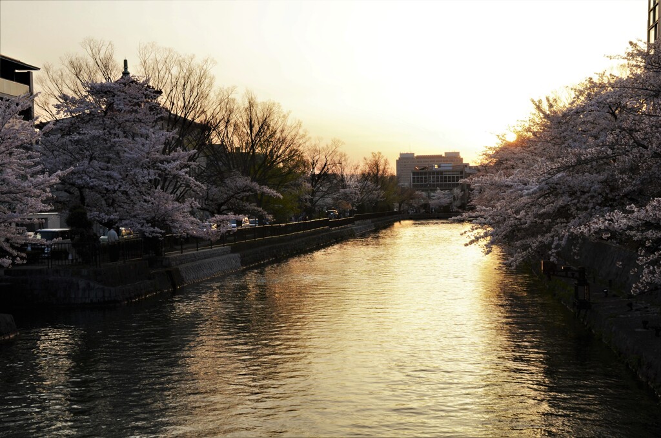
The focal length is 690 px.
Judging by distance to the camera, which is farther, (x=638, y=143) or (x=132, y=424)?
(x=638, y=143)

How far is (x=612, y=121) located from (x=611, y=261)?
573cm

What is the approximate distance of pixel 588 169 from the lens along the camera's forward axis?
2130cm

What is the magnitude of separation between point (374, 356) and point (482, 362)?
287 centimetres

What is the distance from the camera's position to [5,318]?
22.2 metres

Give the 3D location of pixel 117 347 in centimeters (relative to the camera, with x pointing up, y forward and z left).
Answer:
(-381, 2042, 634)

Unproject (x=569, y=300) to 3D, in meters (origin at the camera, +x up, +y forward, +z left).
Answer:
(-2.97, 25.02, -8.71)

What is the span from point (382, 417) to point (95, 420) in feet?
18.5

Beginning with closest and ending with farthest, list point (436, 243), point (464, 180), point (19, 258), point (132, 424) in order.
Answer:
1. point (132, 424)
2. point (19, 258)
3. point (464, 180)
4. point (436, 243)

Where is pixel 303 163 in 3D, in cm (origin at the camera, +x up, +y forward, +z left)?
(632, 7775, 310)

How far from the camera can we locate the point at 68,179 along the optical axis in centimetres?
3297

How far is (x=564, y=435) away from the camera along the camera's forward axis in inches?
480

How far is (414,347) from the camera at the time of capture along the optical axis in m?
19.6

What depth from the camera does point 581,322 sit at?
22.6 metres

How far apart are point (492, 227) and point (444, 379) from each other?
12.0 meters

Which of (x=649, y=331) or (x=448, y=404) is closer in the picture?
(x=448, y=404)

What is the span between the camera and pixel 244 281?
125 feet

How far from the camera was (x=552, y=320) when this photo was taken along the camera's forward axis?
2355 cm

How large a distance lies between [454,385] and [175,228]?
2256 centimetres

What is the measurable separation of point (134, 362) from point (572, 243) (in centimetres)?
2480

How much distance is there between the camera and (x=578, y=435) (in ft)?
40.0

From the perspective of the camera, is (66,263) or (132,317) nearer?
(132,317)

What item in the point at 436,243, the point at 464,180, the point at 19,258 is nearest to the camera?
the point at 19,258
